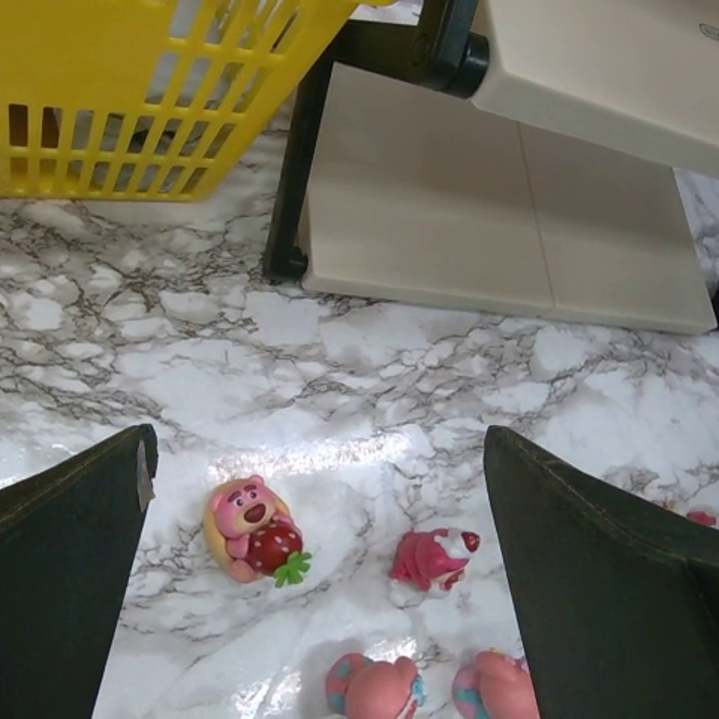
Width across the strawberry @ 276,554, please. A rough figure will do. Say it as you would aloud.
=> four centimetres
For this image, determine the depth of the pink bear toy @ 433,557. A rough figure will do. Say it as you would aloud.
=> thirty-seven centimetres
dist the pink round toy @ 363,688 to the strawberry @ 276,554? A rough figure will do. Say it as you would aloud.
=> nine centimetres
